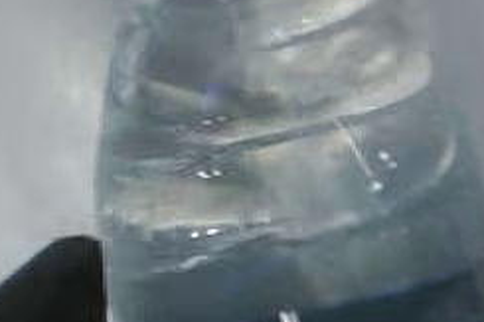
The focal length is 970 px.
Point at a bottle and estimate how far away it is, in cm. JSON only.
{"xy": [297, 123], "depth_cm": 14.9}
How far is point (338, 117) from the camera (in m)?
0.151
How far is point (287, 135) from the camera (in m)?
0.148
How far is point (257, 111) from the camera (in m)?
0.148
